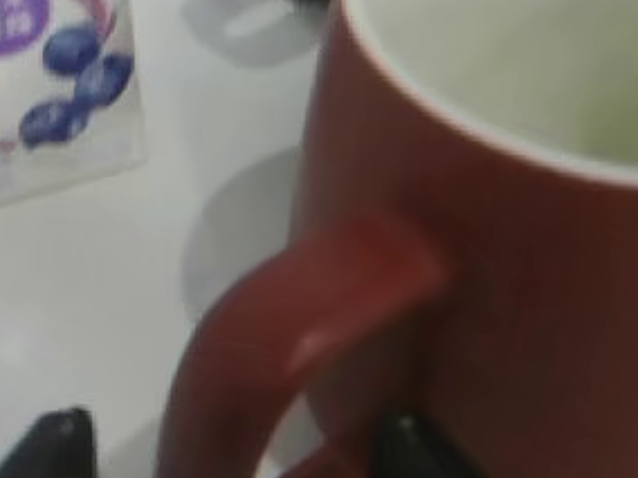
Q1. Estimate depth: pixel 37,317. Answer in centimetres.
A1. 21.0

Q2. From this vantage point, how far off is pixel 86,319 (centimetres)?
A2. 21.0

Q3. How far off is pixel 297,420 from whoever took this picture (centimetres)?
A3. 19.5

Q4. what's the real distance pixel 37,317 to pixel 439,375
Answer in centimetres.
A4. 9.5

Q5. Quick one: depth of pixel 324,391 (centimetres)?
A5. 17.3

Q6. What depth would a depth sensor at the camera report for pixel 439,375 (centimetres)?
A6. 14.6

